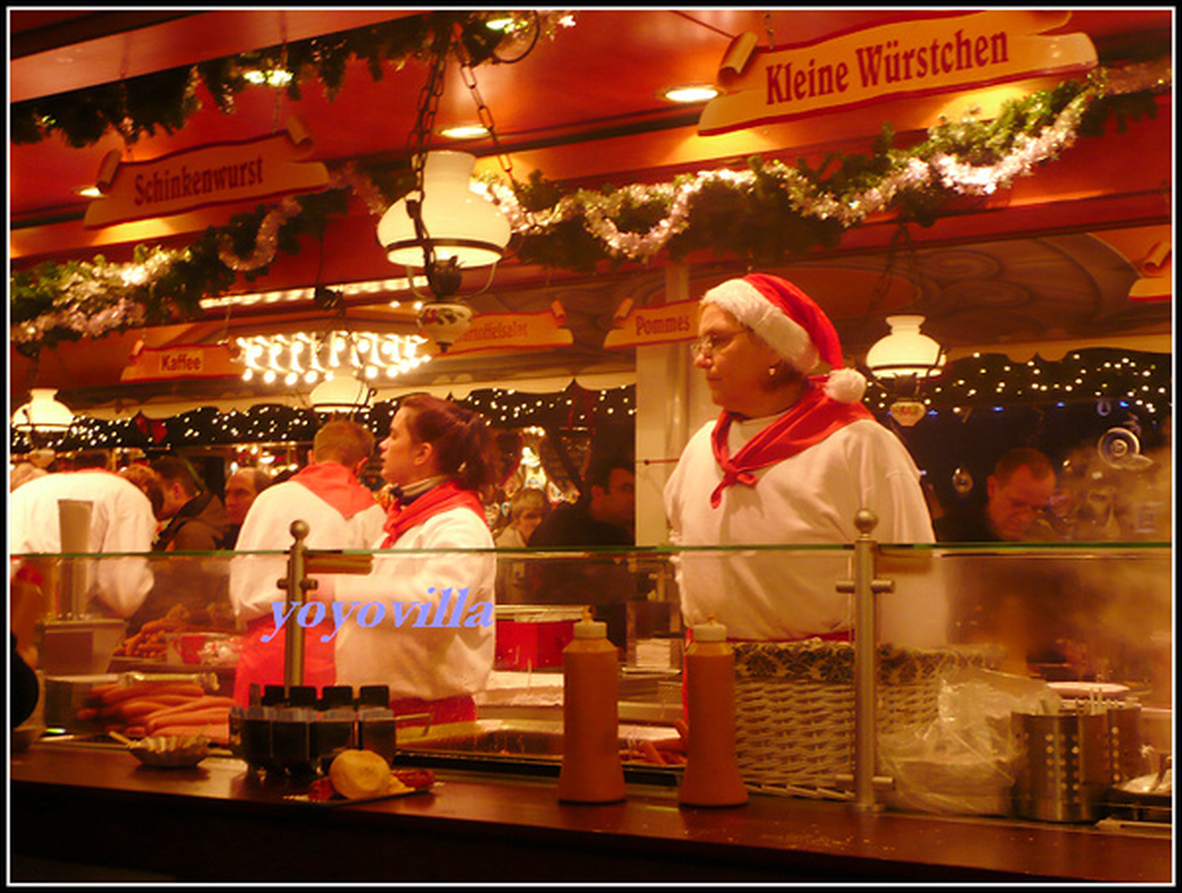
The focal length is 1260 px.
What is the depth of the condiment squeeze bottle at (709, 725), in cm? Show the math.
Endpoints: (713, 620), (712, 807)
Real size ~ 25.8 cm
Size in the image = sqrt((713 - 712)**2 + (807 - 620)**2) = 187 px
Distance from the camera = focal length * real size / size in the image = 1260 * 25.8 / 187 = 173.8 cm
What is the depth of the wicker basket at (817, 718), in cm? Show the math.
Endpoints: (735, 667), (995, 667)
Real size ~ 37.2 cm
Size in the image = 995 - 735 = 260 px
Distance from the camera = focal length * real size / size in the image = 1260 * 37.2 / 260 = 180.3 cm
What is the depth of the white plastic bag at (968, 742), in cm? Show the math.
Endpoints: (889, 805), (1059, 700)
Real size ~ 27.5 cm
Size in the image = sqrt((1059 - 889)**2 + (805 - 700)**2) = 200 px
Distance from the camera = focal length * real size / size in the image = 1260 * 27.5 / 200 = 173.2 cm
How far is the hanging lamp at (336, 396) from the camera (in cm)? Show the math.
Endpoints: (309, 393), (372, 394)
Real size ~ 40.0 cm
Size in the image = sqrt((372 - 309)**2 + (394 - 393)**2) = 63 px
Distance from the camera = focal length * real size / size in the image = 1260 * 40.0 / 63 = 800.0 cm
